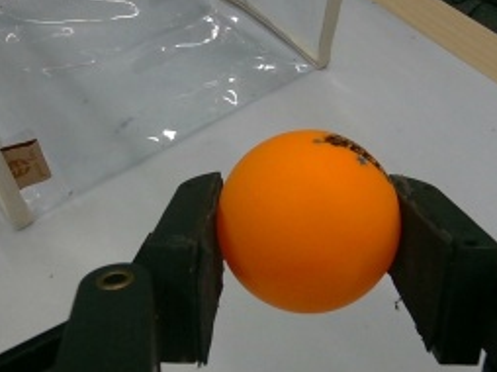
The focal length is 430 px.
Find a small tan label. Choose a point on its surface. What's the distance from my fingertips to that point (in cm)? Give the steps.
Where the fingertips would meet: pixel (302, 208), depth ≈ 11.2 cm
Small tan label: pixel (24, 163), depth ≈ 21.5 cm
Forward = object depth − fingertip depth = 21.5 − 11.2 = 10.3 cm
Right of the fingertips ≈ -13.3 cm
Down from the fingertips ≈ -1.7 cm
Straight-line distance = √(forward² + right² + down²) = √(10.3² + (-13.3)² + (-1.7)²) = 16.9 cm
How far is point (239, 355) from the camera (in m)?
0.214
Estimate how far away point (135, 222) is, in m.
0.251
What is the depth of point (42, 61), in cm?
32.0
